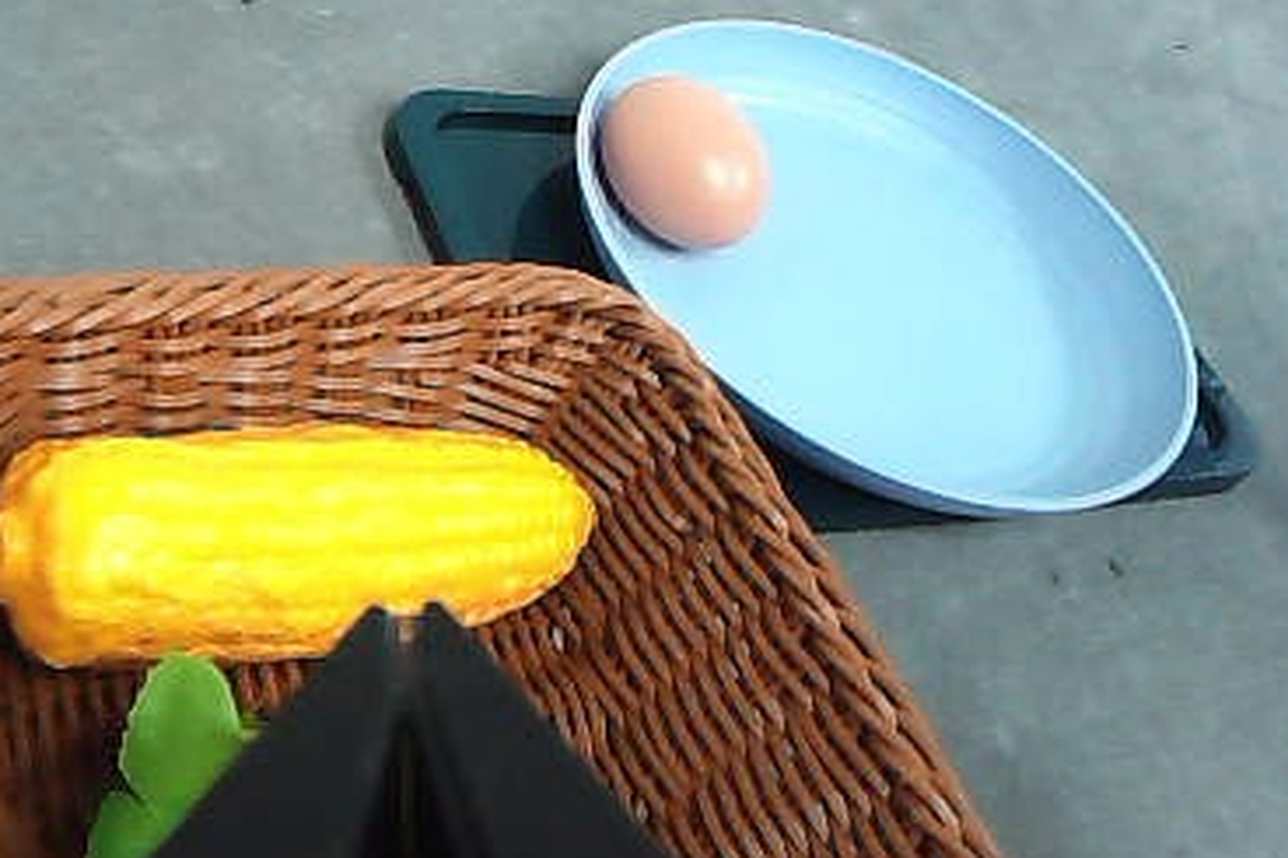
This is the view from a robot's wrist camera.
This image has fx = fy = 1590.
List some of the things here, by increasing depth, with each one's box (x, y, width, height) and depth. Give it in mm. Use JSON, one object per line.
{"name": "pink egg", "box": [598, 77, 172, 172], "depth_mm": 470}
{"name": "dark green tray", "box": [385, 91, 871, 441], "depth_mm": 495}
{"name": "light blue plate", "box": [578, 21, 619, 494], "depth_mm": 522}

